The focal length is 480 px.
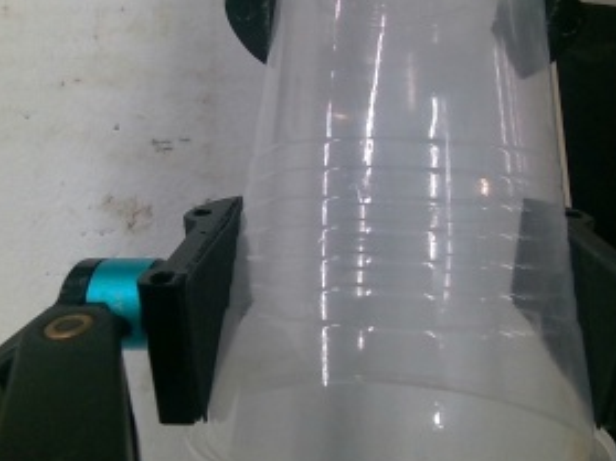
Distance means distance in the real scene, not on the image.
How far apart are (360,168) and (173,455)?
0.528ft

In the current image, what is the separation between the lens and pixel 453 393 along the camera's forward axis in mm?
69

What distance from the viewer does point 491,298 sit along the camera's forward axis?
0.070 metres

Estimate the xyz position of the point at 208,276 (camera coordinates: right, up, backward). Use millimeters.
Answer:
(-16, -8, -80)

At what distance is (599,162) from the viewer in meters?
0.325

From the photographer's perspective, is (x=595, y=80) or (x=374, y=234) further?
(x=595, y=80)

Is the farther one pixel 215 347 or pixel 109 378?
pixel 215 347

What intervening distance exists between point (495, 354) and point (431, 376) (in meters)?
0.010

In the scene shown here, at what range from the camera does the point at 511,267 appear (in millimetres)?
72

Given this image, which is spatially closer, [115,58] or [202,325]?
[202,325]

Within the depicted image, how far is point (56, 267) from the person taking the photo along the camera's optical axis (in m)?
0.199

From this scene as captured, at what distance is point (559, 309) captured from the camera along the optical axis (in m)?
0.074

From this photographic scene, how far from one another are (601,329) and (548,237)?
0.055ft

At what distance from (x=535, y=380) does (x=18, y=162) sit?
211mm

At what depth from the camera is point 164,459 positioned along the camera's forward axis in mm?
188

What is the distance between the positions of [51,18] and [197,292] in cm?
19.5

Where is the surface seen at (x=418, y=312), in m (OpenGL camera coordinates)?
(0.016, -0.012, -0.069)

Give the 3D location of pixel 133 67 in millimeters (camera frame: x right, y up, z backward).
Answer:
(-74, 70, -210)

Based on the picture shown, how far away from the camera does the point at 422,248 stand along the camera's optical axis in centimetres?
7.1

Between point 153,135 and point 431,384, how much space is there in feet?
0.563

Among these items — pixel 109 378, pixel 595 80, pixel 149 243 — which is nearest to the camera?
pixel 109 378

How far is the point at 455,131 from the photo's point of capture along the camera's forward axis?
0.075m

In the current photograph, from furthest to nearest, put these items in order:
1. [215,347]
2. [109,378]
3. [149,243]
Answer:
[149,243] → [215,347] → [109,378]
